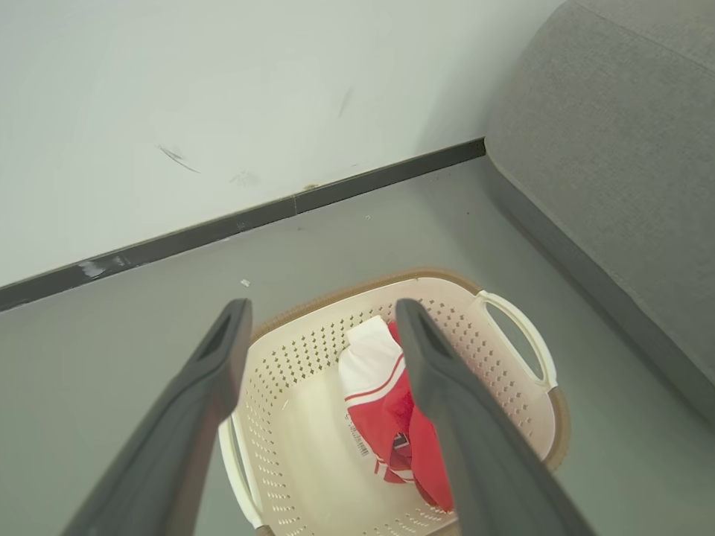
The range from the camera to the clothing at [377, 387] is 394 millimeters.
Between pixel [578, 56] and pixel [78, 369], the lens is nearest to pixel [578, 56].
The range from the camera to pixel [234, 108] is 468 millimeters.
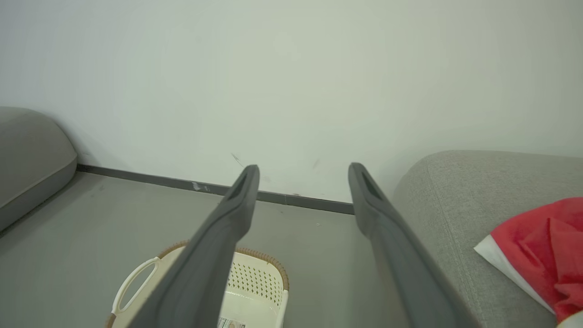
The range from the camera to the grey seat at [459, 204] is 291 millimeters.
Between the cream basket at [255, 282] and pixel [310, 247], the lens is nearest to the cream basket at [255, 282].
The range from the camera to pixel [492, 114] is 445 millimeters.
